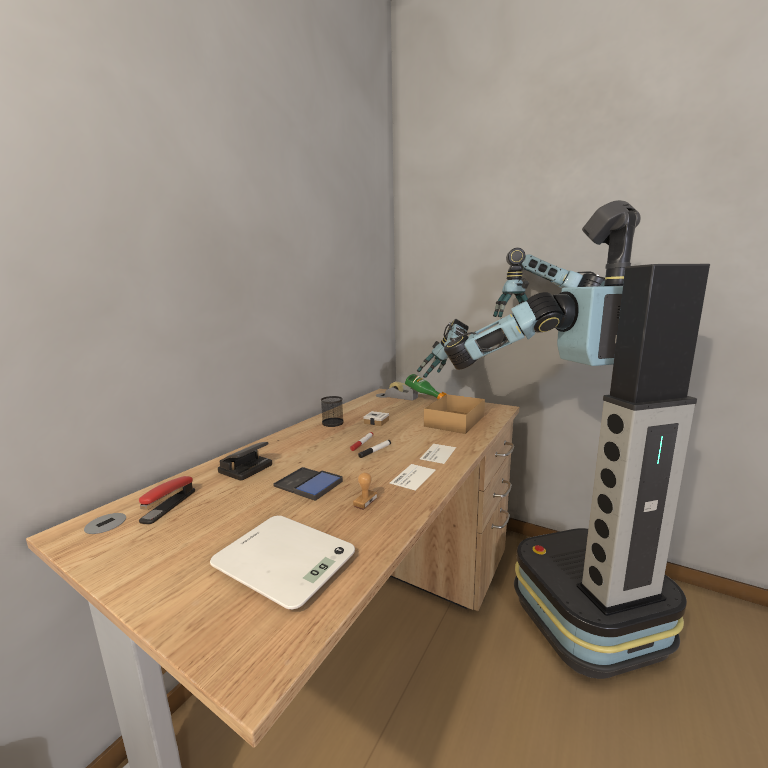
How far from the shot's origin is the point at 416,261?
1893 millimetres

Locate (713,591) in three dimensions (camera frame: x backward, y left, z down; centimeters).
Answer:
(-151.8, -134.4, 84.6)

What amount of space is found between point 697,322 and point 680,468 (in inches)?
16.46

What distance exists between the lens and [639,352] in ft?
3.198

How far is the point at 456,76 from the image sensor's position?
1.616 m

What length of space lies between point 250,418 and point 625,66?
181.3cm

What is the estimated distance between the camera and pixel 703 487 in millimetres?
1472

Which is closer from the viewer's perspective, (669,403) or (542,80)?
(669,403)

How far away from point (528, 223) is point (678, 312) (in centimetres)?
81.4

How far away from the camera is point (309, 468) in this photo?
3.475 ft

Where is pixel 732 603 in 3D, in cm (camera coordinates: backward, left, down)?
(-145.9, -136.6, 86.0)

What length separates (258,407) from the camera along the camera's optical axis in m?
1.285

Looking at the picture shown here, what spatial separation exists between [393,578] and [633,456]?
1.095 metres

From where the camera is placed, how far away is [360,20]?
152.7 centimetres

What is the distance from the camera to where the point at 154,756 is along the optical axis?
0.767 meters

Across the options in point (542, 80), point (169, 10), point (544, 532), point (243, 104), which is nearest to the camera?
point (169, 10)

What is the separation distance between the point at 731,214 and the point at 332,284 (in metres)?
1.436

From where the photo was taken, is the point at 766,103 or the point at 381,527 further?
the point at 766,103

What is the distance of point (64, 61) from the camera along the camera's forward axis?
0.761 metres

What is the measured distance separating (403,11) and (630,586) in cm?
244.5

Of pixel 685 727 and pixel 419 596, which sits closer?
pixel 685 727

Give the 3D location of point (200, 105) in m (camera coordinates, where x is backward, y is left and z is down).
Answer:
(-1.006, 0.496, -0.753)

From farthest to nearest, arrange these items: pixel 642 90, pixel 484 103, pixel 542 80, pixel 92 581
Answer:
pixel 484 103
pixel 542 80
pixel 642 90
pixel 92 581
